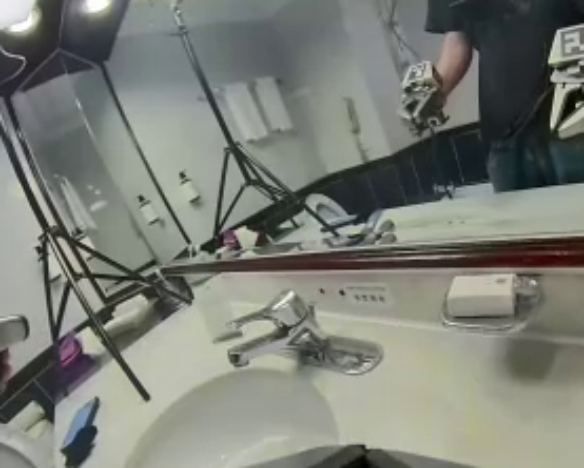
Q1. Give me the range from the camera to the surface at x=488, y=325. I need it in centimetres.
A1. 25.8 cm

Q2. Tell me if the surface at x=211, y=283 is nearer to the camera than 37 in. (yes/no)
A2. yes

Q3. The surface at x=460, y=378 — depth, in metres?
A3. 0.306 m

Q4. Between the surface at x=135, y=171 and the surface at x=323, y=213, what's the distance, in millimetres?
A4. 1089 mm

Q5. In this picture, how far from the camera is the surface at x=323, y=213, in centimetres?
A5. 202.2 cm

